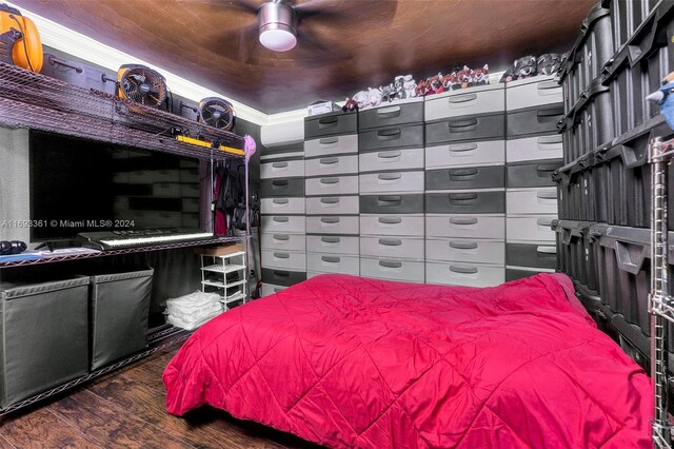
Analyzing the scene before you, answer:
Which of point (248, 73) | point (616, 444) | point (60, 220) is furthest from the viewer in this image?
point (248, 73)

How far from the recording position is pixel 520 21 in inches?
76.3

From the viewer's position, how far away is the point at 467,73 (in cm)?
243

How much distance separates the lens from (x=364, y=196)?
2785 mm

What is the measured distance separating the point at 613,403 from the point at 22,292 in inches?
89.3

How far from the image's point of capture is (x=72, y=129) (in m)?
2.09

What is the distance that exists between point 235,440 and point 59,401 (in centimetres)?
103

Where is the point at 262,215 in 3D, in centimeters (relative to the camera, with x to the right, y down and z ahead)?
(-81, -10, 337)

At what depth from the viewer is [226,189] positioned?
3002 mm

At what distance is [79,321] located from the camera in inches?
65.3

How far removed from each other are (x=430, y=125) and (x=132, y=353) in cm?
264

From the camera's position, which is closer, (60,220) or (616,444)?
(616,444)

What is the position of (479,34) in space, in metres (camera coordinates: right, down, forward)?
(0.95, -1.27, 2.08)

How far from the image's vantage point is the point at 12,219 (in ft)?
5.84

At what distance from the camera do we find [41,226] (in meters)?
1.78

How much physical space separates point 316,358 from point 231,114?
91.7 inches

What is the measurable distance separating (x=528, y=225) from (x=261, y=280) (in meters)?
2.53

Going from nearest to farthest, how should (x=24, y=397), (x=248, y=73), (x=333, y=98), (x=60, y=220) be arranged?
(x=24, y=397)
(x=60, y=220)
(x=248, y=73)
(x=333, y=98)

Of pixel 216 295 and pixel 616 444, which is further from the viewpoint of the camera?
pixel 216 295

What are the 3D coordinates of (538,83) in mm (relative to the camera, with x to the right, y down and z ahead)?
(1394, -971, 2146)

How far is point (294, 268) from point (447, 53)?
2.29m

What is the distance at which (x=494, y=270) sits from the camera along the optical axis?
91.5 inches

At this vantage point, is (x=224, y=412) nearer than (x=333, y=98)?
Yes
